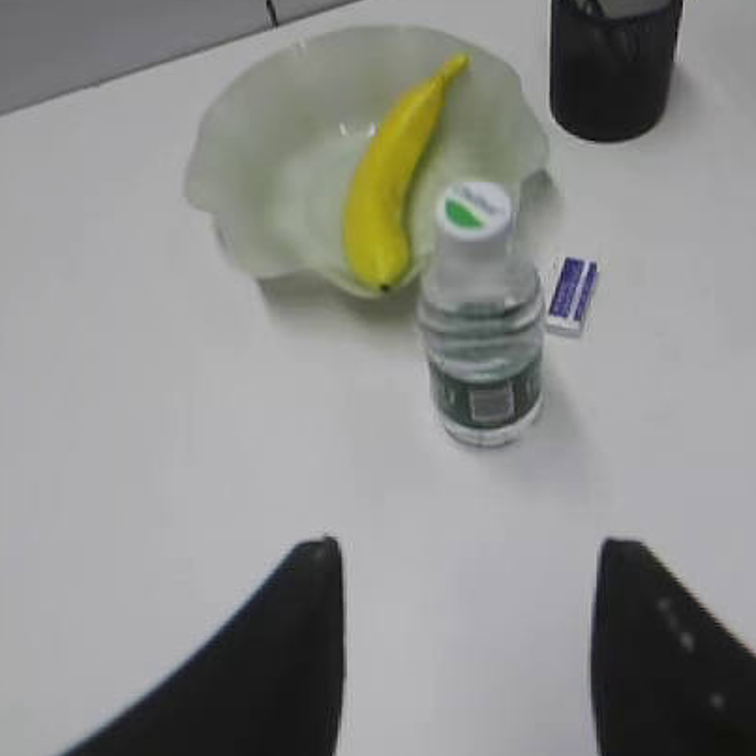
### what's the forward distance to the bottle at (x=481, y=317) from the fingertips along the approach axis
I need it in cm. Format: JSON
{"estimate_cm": 27}

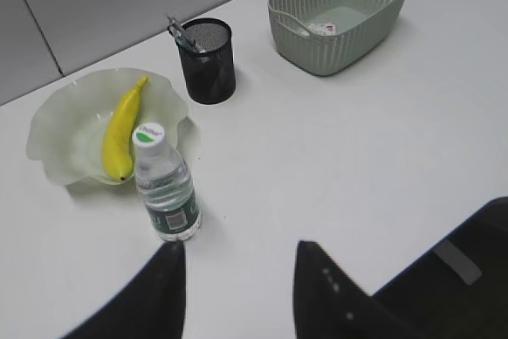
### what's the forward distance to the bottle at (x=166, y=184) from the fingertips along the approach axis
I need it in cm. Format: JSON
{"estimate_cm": 28}

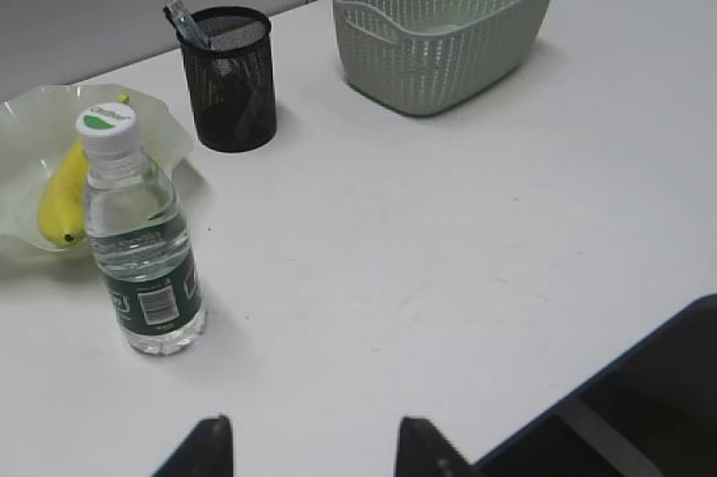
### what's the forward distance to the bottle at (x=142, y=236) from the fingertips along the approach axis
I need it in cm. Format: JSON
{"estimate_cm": 24}

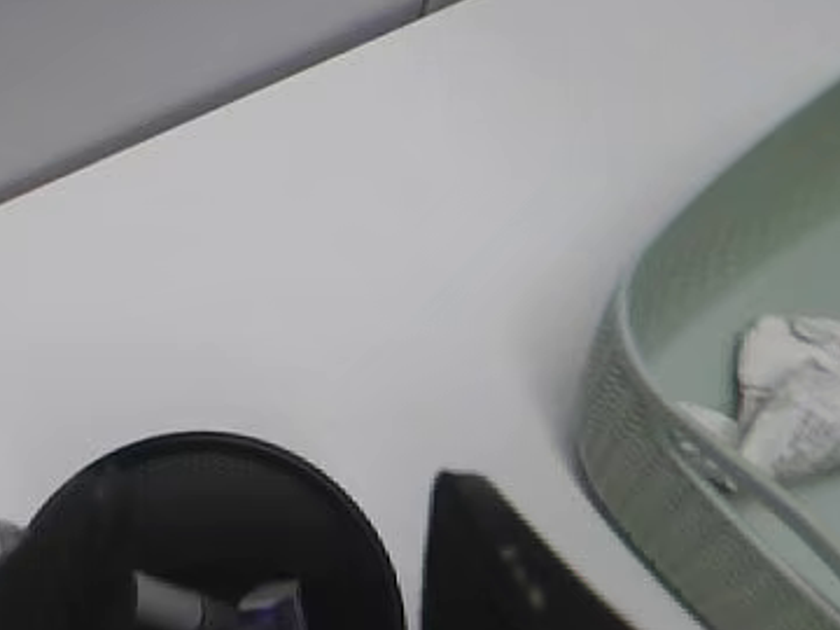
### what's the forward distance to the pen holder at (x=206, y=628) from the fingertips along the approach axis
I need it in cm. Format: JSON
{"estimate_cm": 9}

